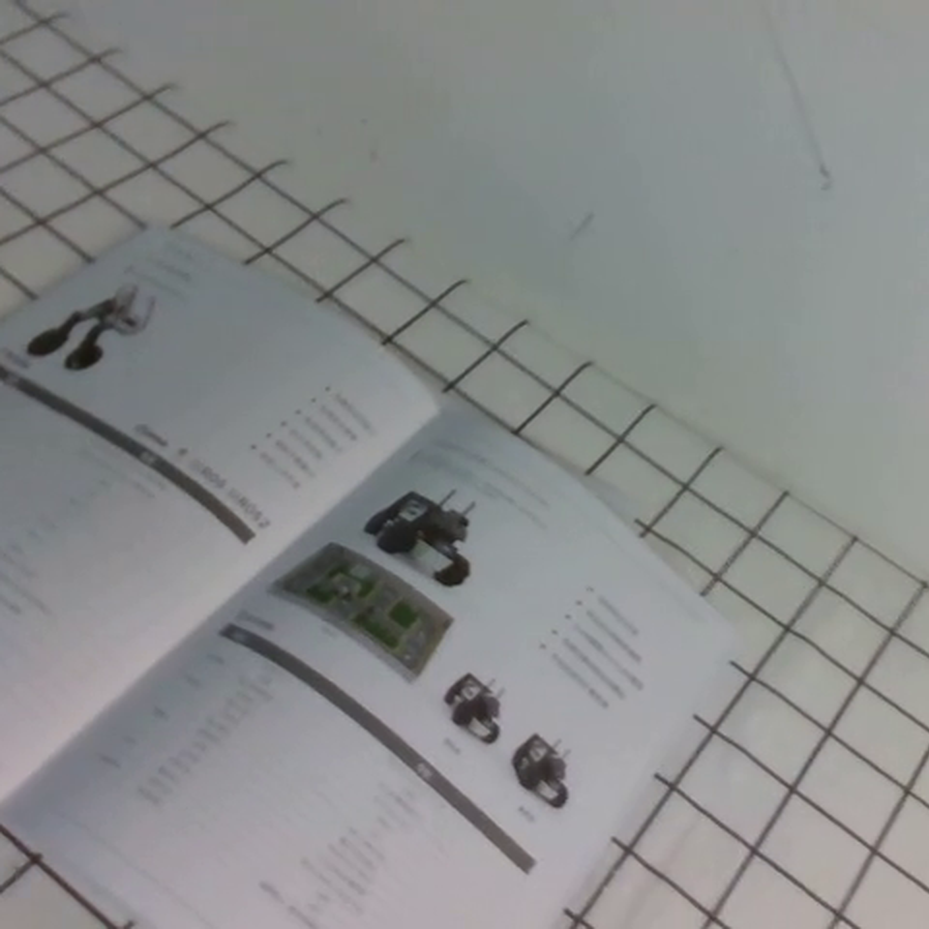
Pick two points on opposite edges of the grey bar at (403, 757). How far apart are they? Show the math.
Real size ≈ 17.0 cm
Edge pixels: (236, 626), (536, 861)
Apparent size = √((536 - 236)² + (861 - 626)²) = 381 px
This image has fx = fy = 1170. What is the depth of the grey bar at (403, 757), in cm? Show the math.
Depth = focal length · real size / apparent size = 1170 · 17.0 / 381 = 52.2 cm
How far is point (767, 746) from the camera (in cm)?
58.8
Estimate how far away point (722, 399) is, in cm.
66.0
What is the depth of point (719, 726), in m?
0.589
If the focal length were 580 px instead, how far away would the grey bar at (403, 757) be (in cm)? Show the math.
Depth = focal length · real size / apparent size = 580 · 17.0 / 381 = 25.9 cm
